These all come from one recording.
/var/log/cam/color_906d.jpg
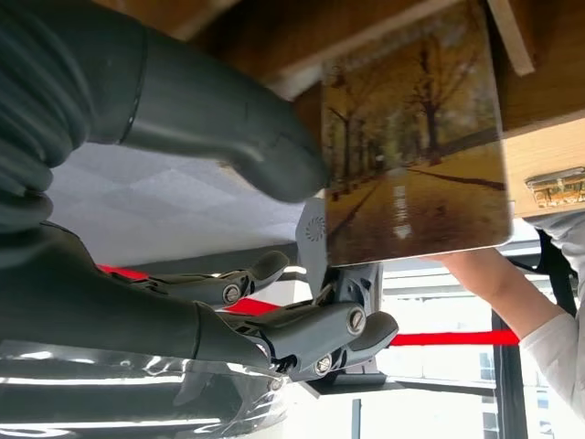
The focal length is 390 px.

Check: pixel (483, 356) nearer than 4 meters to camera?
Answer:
Yes
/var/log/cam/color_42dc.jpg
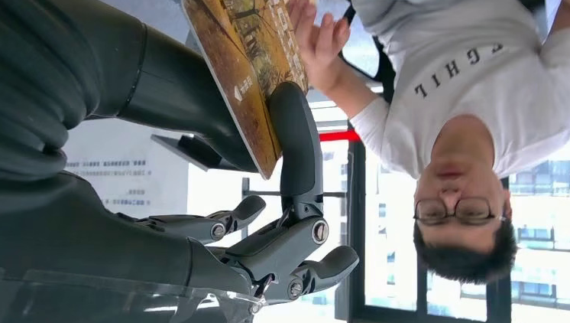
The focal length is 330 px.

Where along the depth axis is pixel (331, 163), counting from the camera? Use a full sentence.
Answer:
Pixel (331, 163) sits 3.57 meters from the camera.
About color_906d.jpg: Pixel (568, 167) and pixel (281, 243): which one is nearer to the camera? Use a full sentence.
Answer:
Between pixel (568, 167) and pixel (281, 243), the one closer to the camera is pixel (568, 167).
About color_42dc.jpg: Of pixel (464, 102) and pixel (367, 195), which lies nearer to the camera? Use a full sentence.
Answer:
Pixel (464, 102) and pixel (367, 195) differ in depth, and the closer of them is pixel (464, 102).
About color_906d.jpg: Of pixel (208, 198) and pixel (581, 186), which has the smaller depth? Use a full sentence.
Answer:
Looking at pixel (208, 198) and pixel (581, 186), the camera sits closer to pixel (581, 186).
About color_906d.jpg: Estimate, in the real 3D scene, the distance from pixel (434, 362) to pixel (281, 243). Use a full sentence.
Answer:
Pixel (434, 362) and pixel (281, 243) sit about 1.65 meters from each other.
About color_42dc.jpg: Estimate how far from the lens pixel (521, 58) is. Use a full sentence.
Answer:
Pixel (521, 58) sits 0.70 meters from the camera.
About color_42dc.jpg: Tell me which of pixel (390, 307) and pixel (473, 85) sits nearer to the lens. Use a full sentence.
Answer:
Looking at pixel (390, 307) and pixel (473, 85), the camera sits closer to pixel (473, 85).
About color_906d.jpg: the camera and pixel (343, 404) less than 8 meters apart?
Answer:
Yes
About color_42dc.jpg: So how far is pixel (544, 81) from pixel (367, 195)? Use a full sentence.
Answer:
Taking depth into account, pixel (544, 81) and pixel (367, 195) are 2.78 meters apart.
